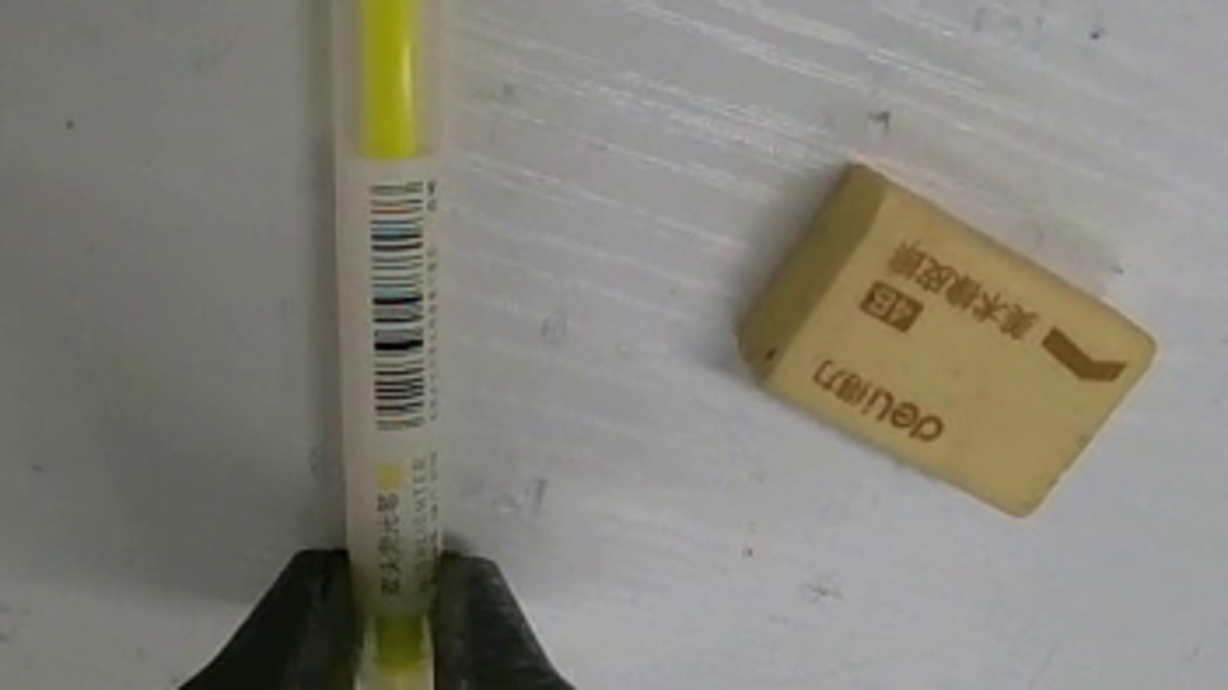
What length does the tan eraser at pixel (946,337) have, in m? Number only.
0.035
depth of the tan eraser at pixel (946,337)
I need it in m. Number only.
0.128
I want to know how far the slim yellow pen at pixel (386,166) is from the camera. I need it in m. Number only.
0.125
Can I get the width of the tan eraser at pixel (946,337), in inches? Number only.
0.9
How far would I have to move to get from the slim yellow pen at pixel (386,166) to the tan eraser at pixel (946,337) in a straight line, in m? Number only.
0.055
